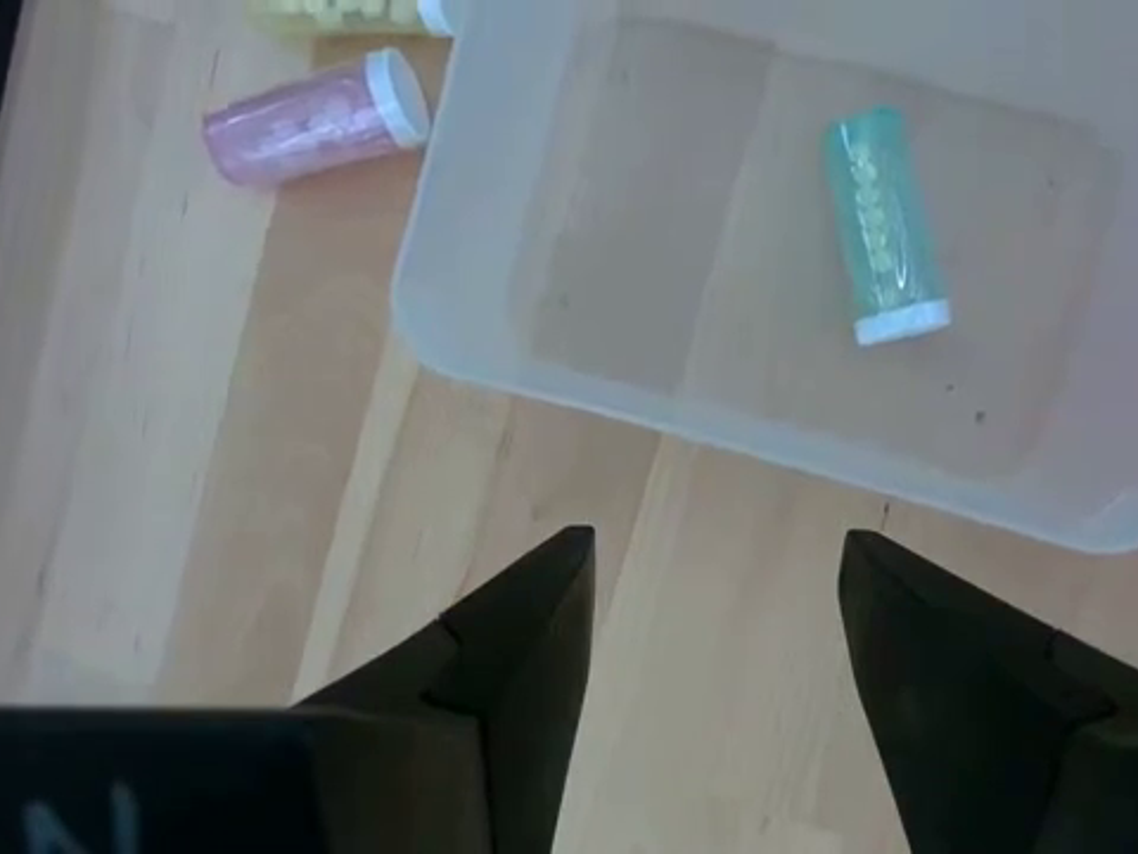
The white cap at (394,86) has a depth from the camera of 0.223 m.
The pink vial at (347,117) has a depth from the camera of 0.226 m.
To fit around the pink vial at (347,117), the fingers should spread 0.025 m.
In real life, the pink vial at (347,117) is about 0.067 m long.
